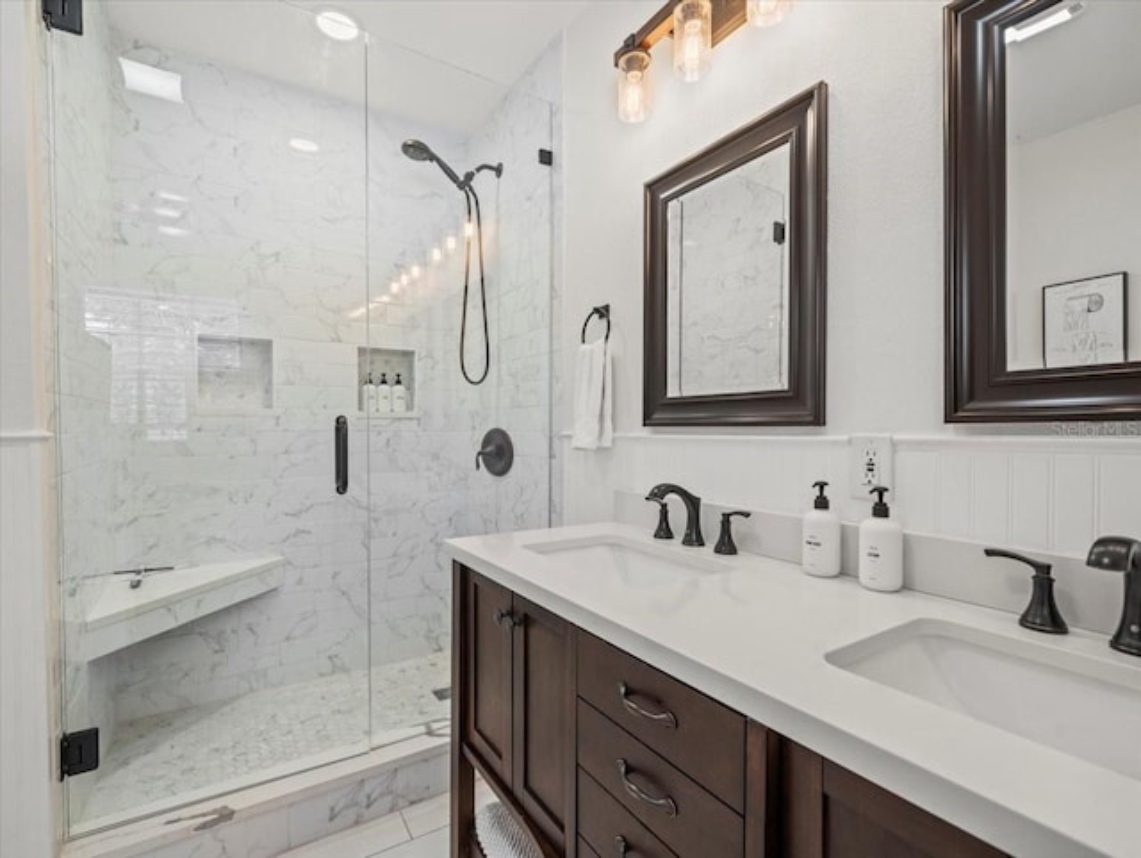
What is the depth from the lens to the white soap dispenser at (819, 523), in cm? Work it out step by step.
Edge pixels: (821, 480), (820, 577)
Physical size parallel to the image plane ≈ 18.9 cm
Size in the image = √((821 − 820)² + (577 − 480)²) = 97 px
Focal length ≈ 550 px
Distance = focal length × physical size ÷ size in the image = 550 × 18.9 ÷ 97 = 107.2 cm
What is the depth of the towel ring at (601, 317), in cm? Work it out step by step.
Edge pixels: (607, 303), (607, 340)
Physical size parallel to the image plane ≈ 12.4 cm
Size in the image = 340 − 303 = 37 px
Distance = focal length × physical size ÷ size in the image = 550 × 12.4 ÷ 37 = 184.3 cm
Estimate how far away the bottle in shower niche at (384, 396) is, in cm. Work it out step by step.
Edge pixels: (384, 372), (384, 414)
Physical size parallel to the image plane ≈ 18.7 cm
Size in the image = 414 − 372 = 42 px
Distance = focal length × physical size ÷ size in the image = 550 × 18.7 ÷ 42 = 244.9 cm
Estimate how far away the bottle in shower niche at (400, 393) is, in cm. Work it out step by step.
Edge pixels: (399, 372), (399, 414)
Physical size parallel to the image plane ≈ 19.0 cm
Size in the image = 414 − 372 = 42 px
Distance = focal length × physical size ÷ size in the image = 550 × 19.0 ÷ 42 = 248.8 cm
